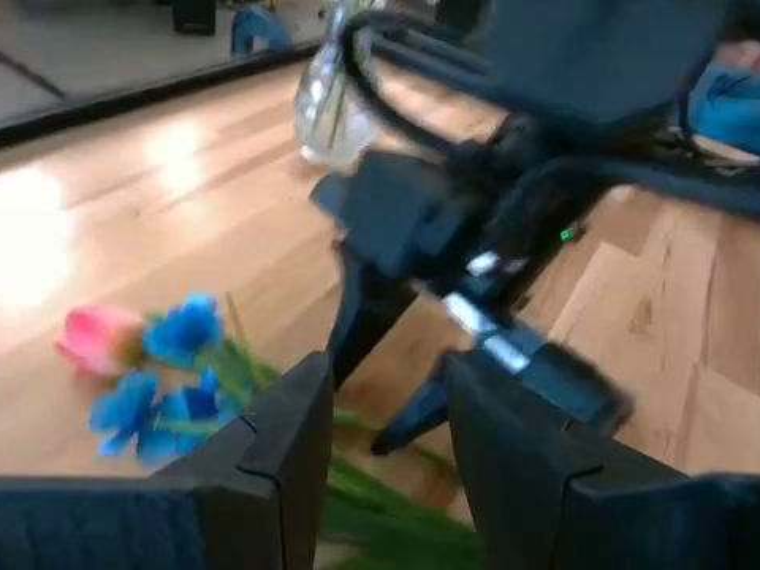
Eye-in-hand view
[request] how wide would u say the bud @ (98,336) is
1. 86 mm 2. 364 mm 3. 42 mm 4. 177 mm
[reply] 3
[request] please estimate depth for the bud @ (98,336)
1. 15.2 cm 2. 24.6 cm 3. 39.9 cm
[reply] 2
